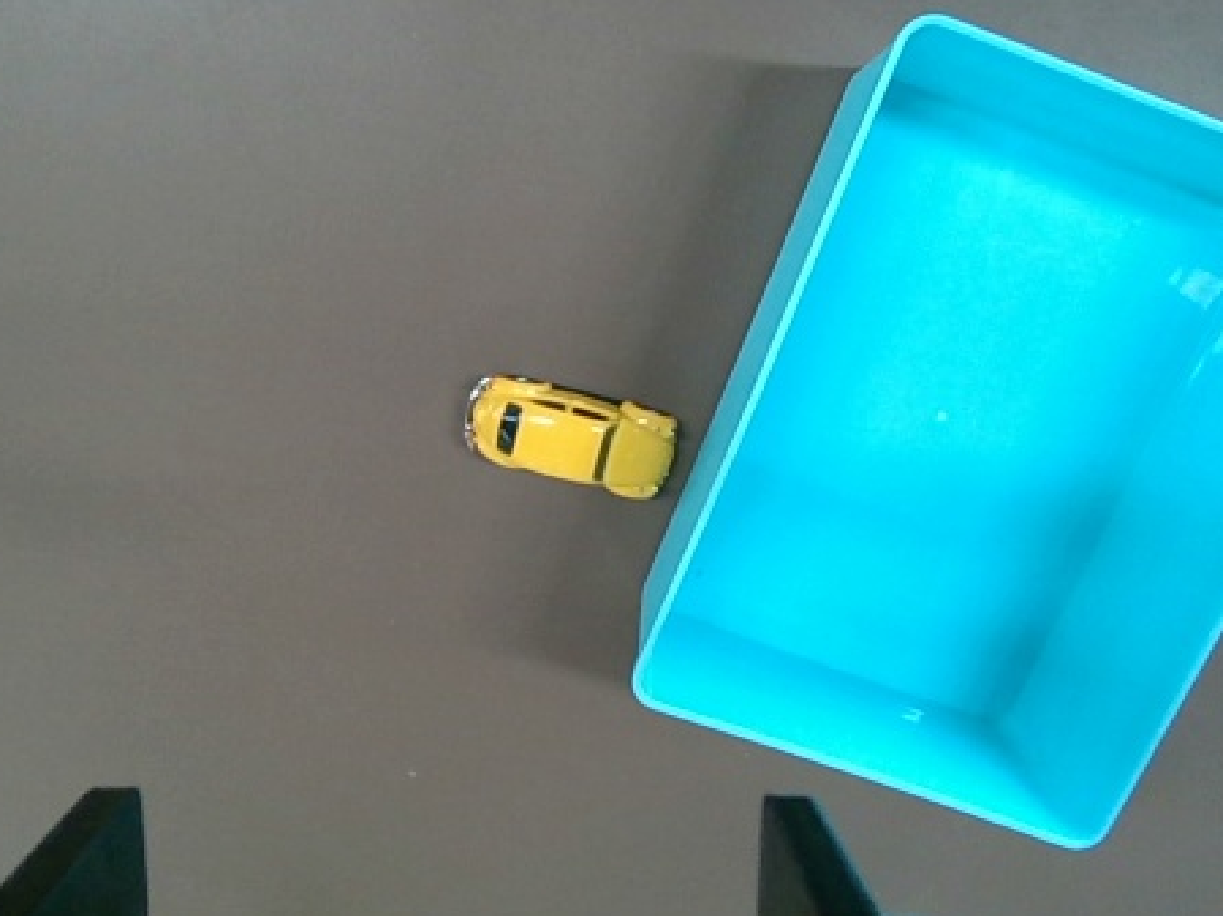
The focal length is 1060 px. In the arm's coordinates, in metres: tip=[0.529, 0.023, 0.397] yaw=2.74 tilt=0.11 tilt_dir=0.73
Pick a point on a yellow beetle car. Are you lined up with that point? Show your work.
Yellow beetle car: at (534, 425)
Spot straight below the gripper: (539, 388)
Gap right in the image: about -0.002 m
Gap up in the image: about -0.017 m
Image right, in the arm's axes = (cos(yaw), sin(yaw)) = (cos(2.74), sin(2.74)) = (-0.920, 0.391)
Image up, in the arm's axes = (-sin(yaw), cos(yaw)) = (-0.391, -0.920)
Move = gap right * image right + gap up * image up = -0.002 * (-0.920, 0.391) + (-0.017) * (-0.391, -0.920) = (0.008, 0.015) m
Target = tip + move = (0.529, 0.023) + (0.008, 0.015) = (0.537, 0.038) m
Length of the move = sqrt(0.008^2 + 0.015^2) = 0.017 m
Lined up (within 0.02 m)? 0.017 < 0.02, so yes
